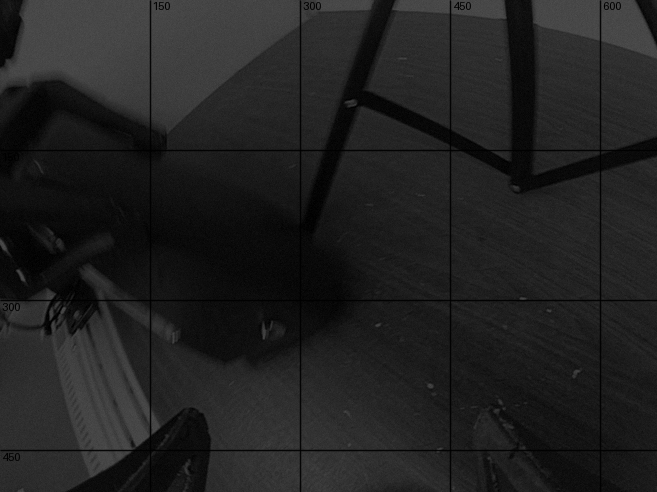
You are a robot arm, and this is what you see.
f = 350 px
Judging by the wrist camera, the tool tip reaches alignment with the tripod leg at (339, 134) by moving up.
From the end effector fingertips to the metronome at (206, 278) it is 11.6 cm.
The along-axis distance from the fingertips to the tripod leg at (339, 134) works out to 14.9 cm.
